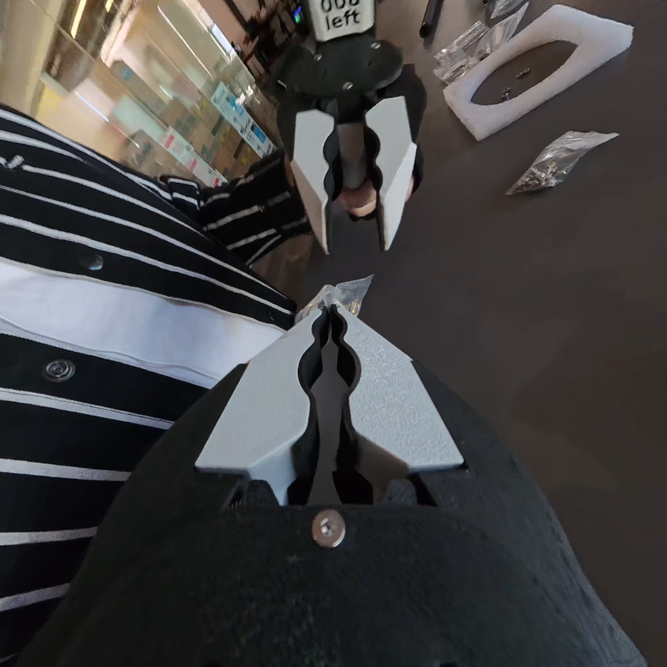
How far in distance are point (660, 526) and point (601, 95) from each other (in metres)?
0.296

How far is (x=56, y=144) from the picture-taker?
0.243 meters

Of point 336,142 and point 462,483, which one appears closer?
point 462,483

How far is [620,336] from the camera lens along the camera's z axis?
14.9 cm

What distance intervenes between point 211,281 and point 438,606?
0.287 meters

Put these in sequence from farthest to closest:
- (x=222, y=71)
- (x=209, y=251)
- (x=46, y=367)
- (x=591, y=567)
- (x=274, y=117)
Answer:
(x=274, y=117) → (x=222, y=71) → (x=209, y=251) → (x=46, y=367) → (x=591, y=567)

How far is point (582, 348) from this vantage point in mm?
157

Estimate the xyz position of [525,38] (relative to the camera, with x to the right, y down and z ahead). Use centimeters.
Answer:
(19.8, -30.4, 28.8)

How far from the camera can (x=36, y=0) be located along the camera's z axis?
2612 millimetres

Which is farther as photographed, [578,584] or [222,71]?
[222,71]

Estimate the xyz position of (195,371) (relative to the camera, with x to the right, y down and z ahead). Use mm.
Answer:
(-111, 31, 225)

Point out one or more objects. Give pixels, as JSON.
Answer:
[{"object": "small clear bag", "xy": [352, 288]}]

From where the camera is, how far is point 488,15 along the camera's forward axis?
0.370 m

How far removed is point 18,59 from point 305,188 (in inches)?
192.70

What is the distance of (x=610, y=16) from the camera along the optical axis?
9.83 inches

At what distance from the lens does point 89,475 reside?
159mm

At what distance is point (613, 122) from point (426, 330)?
20.1cm

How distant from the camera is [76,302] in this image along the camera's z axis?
0.622 ft
